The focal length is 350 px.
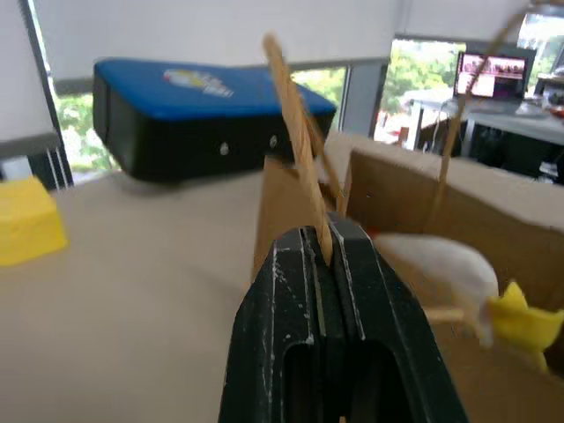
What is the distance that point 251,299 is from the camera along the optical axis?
0.065m

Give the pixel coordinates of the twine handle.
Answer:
(295, 145)

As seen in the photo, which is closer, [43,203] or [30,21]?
[43,203]

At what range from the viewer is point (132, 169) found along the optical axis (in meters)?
0.431

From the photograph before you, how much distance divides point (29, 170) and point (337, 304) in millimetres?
762

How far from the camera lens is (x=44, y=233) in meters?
0.338

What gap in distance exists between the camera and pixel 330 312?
63 mm

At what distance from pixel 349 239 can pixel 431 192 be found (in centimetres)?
23.4

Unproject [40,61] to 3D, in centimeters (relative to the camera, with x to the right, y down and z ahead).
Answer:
(-37.7, -23.5, 53.7)

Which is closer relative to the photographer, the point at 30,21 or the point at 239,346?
the point at 239,346

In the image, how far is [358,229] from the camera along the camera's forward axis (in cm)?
7.8

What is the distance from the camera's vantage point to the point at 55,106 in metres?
0.586

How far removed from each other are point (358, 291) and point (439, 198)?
0.243 m

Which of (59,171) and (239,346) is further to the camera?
(59,171)

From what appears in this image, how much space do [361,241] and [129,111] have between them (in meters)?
0.390

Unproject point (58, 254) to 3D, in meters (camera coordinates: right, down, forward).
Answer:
(-0.223, 0.042, 0.345)

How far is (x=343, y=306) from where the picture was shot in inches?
2.47

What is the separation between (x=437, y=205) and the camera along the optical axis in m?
0.278
